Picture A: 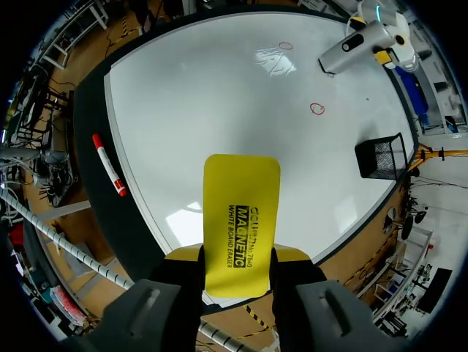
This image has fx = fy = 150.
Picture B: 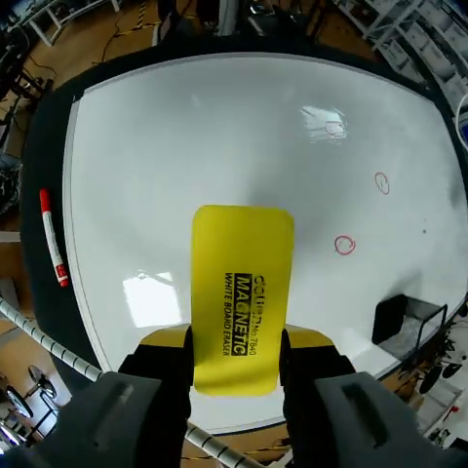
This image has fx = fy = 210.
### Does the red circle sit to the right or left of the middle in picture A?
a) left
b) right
b

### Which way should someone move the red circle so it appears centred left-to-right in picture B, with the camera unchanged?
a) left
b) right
a

